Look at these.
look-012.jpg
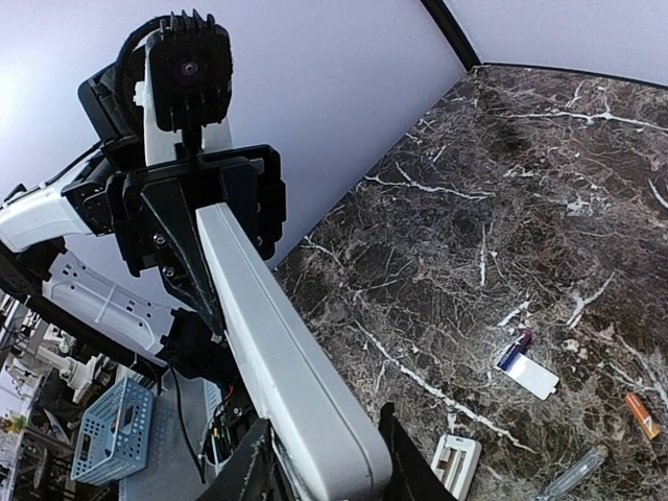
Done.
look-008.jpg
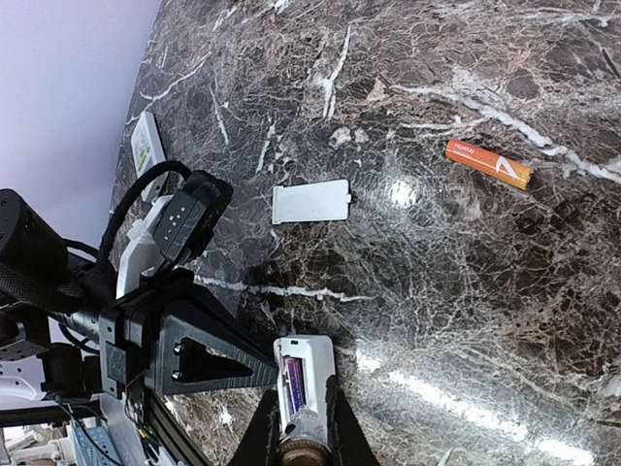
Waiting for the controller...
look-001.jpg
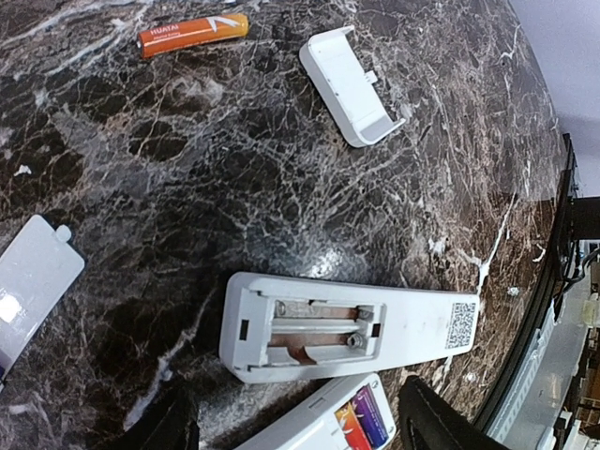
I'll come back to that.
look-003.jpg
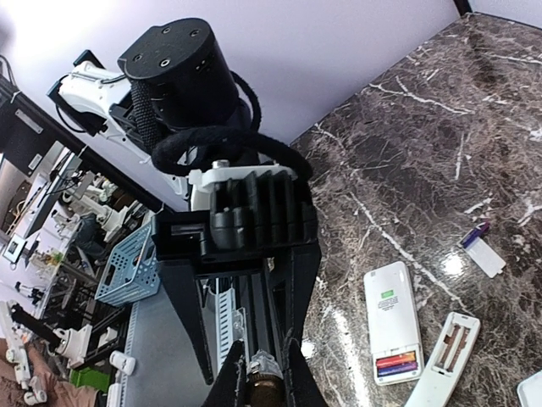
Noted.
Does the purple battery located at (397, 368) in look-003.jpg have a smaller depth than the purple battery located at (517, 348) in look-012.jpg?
yes
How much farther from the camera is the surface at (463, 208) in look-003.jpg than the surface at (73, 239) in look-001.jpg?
214 millimeters
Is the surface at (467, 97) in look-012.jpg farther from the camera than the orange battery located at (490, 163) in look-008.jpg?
yes
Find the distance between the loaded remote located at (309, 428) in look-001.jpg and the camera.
roughly 111 millimeters
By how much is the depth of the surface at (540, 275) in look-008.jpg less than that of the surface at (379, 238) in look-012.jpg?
410 millimeters
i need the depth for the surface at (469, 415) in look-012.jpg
roughly 288 millimeters
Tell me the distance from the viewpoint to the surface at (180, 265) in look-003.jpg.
roughly 150 millimeters
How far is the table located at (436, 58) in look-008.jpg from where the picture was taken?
roughly 156 millimeters
